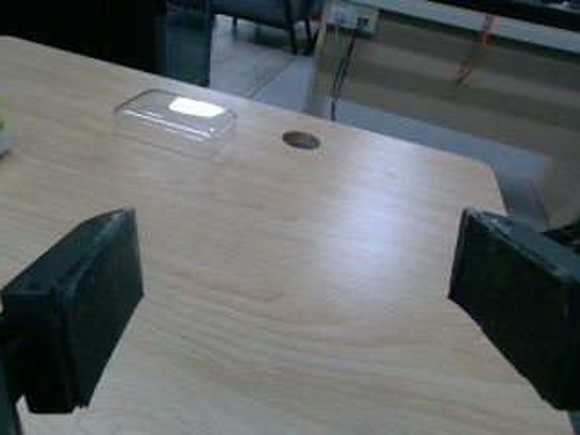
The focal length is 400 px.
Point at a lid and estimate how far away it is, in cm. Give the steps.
Pixel: (176, 118)
Endpoints: (116, 107), (231, 137)
Span in pixels = √((231 - 116)² + (137 - 107)²) = 119 px
Physical span ≈ 13.2 cm
Depth = focal length × physical span / span in pixels = 400 × 13.2 / 119 = 44.4 cm
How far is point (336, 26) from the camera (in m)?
1.341
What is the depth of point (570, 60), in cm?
121.1
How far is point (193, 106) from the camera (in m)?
0.475
